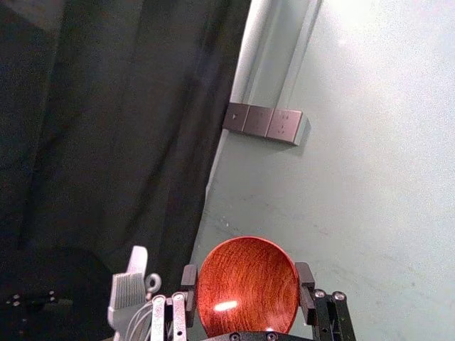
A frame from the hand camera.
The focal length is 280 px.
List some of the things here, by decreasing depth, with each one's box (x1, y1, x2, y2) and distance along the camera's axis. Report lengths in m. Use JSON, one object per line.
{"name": "black curtain", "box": [0, 0, 250, 292], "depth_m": 0.772}
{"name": "electrical socket panel", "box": [223, 103, 307, 146], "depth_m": 0.764}
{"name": "gray pastry brush", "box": [107, 272, 146, 338], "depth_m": 0.269}

